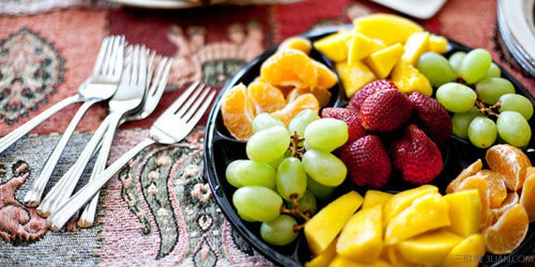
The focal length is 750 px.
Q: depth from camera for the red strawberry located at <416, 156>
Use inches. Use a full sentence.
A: The estimated depth of the red strawberry located at <416, 156> from the camera is 21.6 in.
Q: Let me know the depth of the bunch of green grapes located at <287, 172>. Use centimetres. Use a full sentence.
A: The z-distance from the camera to the bunch of green grapes located at <287, 172> is 53.8 cm.
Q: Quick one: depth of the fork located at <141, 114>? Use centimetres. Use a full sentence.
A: The distance from the camera to the fork located at <141, 114> is 64.9 cm.
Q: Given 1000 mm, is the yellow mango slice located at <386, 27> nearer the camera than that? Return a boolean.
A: True
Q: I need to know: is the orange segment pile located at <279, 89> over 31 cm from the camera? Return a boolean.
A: True
